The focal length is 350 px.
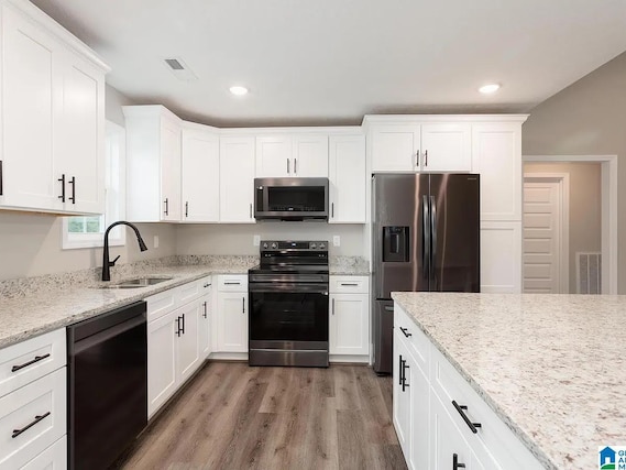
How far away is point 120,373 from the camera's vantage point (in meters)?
1.82

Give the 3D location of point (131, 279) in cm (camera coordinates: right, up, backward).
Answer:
(-147, -36, -278)

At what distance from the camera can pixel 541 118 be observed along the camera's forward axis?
387 centimetres

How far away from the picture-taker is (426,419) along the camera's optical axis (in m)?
1.41

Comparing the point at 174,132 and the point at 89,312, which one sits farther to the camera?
the point at 174,132

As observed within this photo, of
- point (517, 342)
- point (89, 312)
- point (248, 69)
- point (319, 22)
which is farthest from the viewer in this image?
point (248, 69)

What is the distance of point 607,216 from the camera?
13.0 feet

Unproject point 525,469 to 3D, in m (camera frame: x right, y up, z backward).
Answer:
(0.41, -0.45, -0.67)

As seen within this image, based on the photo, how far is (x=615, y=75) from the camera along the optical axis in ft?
12.7

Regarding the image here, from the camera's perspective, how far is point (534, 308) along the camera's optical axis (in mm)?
1630

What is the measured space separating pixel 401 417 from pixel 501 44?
2335 millimetres

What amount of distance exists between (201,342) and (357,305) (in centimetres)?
148

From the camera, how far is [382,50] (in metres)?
2.25

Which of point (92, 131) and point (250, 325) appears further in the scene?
point (250, 325)

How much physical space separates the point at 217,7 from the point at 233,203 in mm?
2030

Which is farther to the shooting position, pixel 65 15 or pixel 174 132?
pixel 174 132

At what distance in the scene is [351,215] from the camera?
3.57 meters

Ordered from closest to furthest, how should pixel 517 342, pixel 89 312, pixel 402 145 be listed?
pixel 517 342 → pixel 89 312 → pixel 402 145

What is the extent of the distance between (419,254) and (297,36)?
1969 millimetres

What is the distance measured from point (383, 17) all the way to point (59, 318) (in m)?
2.17

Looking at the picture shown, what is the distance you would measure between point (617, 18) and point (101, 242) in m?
3.65

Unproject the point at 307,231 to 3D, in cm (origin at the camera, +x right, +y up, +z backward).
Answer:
(-6, 4, -385)

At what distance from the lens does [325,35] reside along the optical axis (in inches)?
81.9
